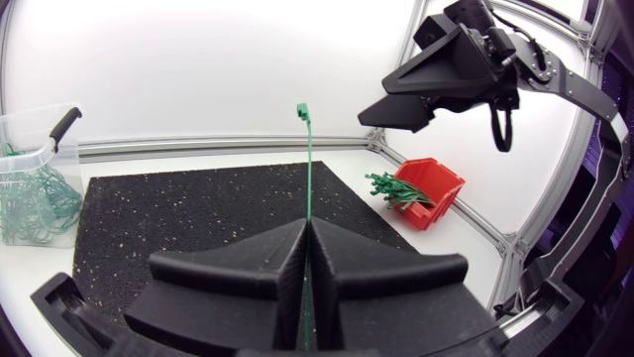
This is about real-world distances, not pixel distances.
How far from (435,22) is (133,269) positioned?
45.6cm

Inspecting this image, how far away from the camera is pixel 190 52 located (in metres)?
0.42

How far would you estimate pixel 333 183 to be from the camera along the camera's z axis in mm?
561

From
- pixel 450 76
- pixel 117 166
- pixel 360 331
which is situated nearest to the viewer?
pixel 360 331

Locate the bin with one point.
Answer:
[30, 188]

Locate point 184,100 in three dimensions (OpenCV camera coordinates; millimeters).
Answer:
(-298, -148, 472)

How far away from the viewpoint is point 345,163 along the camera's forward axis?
726 mm

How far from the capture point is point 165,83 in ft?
1.39

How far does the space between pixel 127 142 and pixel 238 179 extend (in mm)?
297

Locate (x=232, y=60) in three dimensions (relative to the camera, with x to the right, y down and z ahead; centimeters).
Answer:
(-18.4, -24.6, 48.9)

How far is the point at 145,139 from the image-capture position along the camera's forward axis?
0.44 meters

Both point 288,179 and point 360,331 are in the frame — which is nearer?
point 360,331

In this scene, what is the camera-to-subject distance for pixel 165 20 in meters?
0.34

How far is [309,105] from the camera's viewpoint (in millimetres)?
692

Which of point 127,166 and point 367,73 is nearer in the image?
point 127,166

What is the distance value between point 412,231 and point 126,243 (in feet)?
1.91

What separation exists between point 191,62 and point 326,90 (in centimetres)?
42.1

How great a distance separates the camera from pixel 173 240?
279 millimetres
